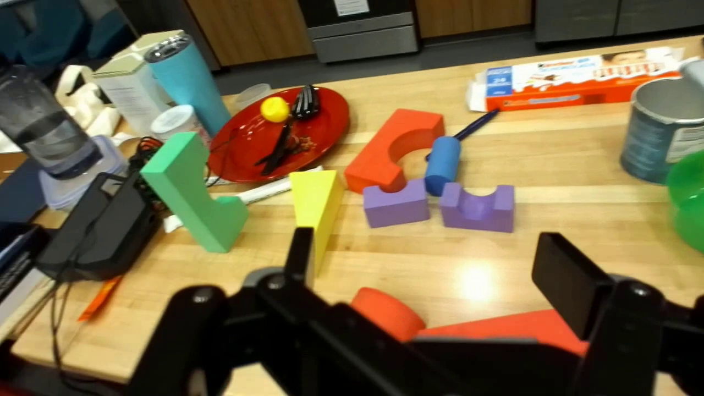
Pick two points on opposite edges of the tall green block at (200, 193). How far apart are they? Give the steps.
Physical size ≈ 15.5 cm
Edge pixels: (162, 147), (237, 237)
Size in pixels = √((237 − 162)² + (237 − 147)²) = 117 px
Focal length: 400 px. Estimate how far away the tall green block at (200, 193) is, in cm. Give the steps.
Depth = focal length × physical size ÷ size in pixels = 400 × 15.5 ÷ 117 = 53.0 cm
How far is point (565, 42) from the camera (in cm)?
256.5
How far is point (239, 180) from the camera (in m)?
0.626
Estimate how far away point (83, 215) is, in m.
0.614
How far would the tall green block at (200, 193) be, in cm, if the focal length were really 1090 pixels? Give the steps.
Depth = focal length × physical size ÷ size in pixels = 1090 × 15.5 ÷ 117 = 144.4 cm
